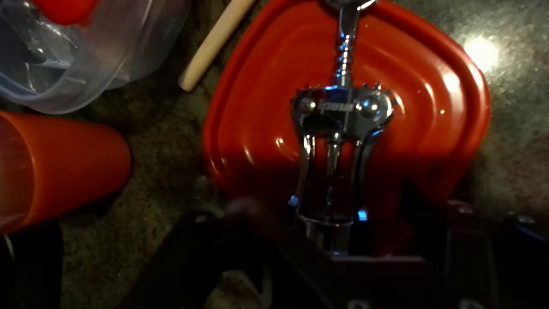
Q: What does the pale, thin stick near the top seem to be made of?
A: It seems to be made of wood.
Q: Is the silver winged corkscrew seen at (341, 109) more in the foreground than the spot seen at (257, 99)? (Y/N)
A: Y
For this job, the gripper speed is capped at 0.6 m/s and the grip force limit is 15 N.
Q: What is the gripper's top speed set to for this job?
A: 0.6 m/s
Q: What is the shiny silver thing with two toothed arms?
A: It is a winged corkscrew.
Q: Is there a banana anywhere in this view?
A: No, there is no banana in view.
